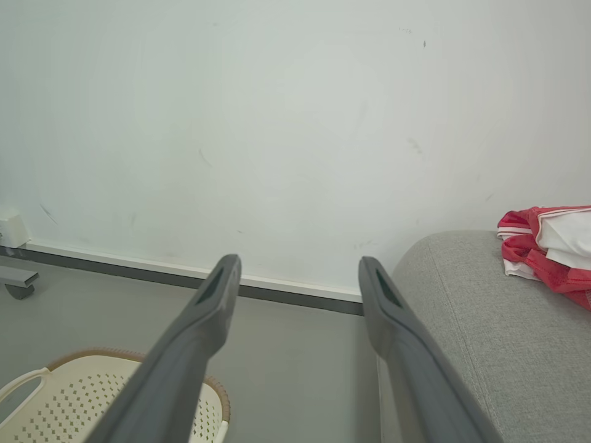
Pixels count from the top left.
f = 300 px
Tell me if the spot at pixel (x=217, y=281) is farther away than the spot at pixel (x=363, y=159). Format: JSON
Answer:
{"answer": false}
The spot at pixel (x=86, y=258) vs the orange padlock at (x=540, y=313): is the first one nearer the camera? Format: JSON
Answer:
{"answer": null}
